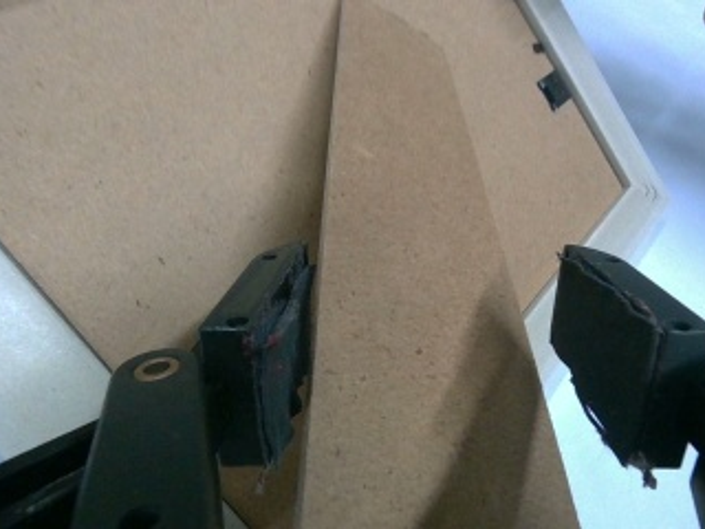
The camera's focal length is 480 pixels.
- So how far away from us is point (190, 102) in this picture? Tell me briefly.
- Estimated at 5.6 inches.
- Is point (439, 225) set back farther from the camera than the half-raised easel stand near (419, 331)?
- yes
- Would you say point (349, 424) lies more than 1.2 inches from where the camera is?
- yes
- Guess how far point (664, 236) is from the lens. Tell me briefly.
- Estimated at 9.1 inches.
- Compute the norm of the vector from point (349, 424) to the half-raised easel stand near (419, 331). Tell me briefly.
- Estimated: 0.9 inches.
